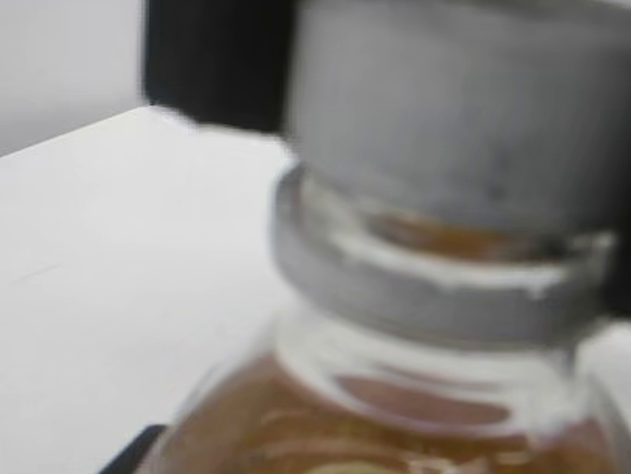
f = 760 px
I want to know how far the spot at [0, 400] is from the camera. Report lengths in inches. 12.7 inches
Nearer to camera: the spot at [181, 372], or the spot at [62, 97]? the spot at [181, 372]
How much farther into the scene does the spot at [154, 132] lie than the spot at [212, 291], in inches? 8.7 inches
